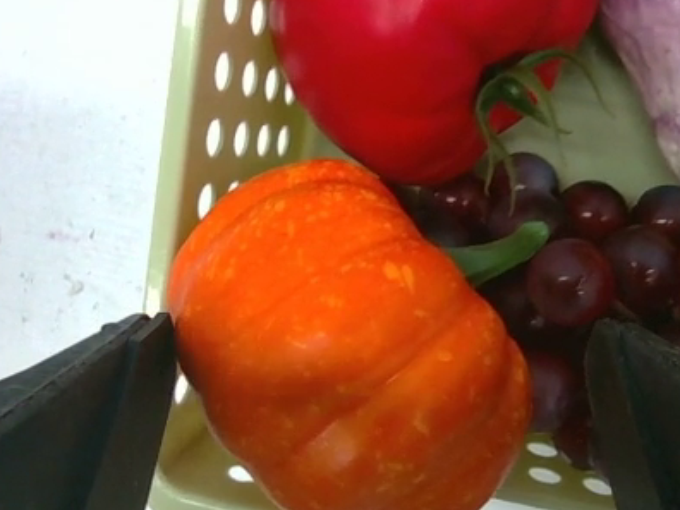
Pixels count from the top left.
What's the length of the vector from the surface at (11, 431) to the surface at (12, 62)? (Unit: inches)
Somewhere around 7.8 in.

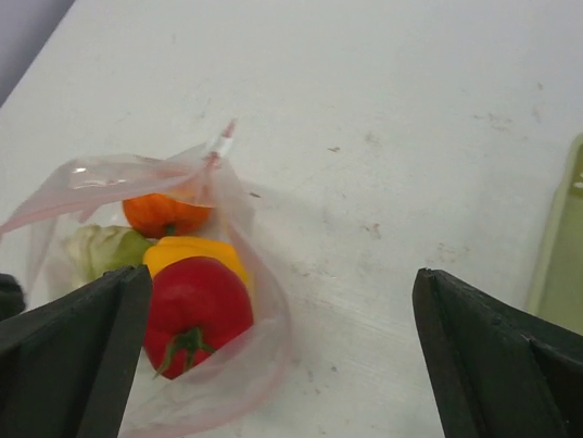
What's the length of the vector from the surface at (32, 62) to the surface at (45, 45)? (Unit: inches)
Somewhere around 1.5 in.

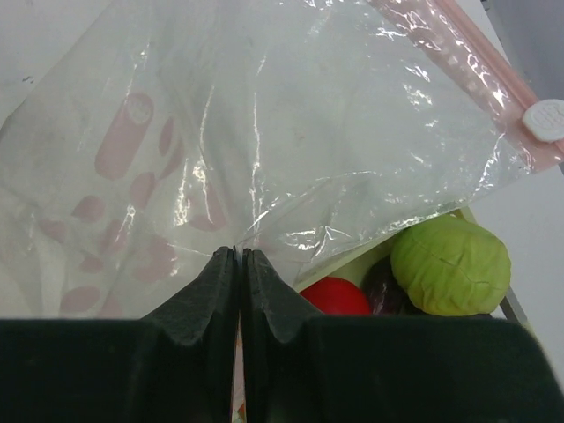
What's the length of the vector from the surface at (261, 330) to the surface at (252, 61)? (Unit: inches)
Somewhere around 6.2 in.

